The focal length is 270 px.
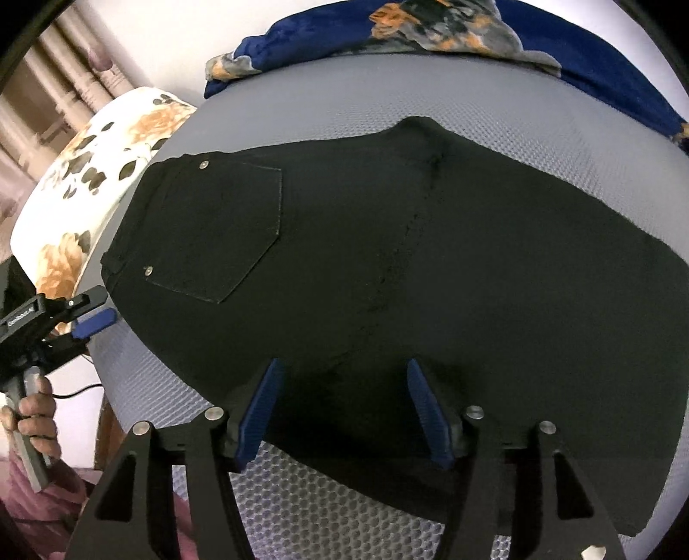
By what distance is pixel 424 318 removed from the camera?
125mm

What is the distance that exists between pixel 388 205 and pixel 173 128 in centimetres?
58.8

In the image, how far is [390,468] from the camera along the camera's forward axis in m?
0.103

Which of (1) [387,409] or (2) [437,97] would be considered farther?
(2) [437,97]

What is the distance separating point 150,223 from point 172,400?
0.168 m

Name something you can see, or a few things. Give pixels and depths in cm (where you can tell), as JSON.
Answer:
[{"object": "grey honeycomb mat", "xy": [327, 508], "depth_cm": 10.6}, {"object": "floral pillow", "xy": [99, 189]}, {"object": "blue patterned blanket", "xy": [495, 38]}]

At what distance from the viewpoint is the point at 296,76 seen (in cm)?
32.0

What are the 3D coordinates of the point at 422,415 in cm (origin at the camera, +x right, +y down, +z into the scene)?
(3.0, 4.7, 9.0)

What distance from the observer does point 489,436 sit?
61mm

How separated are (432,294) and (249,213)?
0.455ft

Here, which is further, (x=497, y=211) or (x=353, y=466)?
(x=497, y=211)

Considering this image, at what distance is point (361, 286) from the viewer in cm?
14.0

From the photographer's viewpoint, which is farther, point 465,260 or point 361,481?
point 465,260

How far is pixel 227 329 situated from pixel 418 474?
133 mm

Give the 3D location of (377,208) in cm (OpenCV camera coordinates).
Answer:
(2.2, -5.3, 15.9)

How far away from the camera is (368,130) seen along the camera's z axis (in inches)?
8.21

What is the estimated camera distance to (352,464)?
0.358ft

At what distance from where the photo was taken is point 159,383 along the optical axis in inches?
6.56
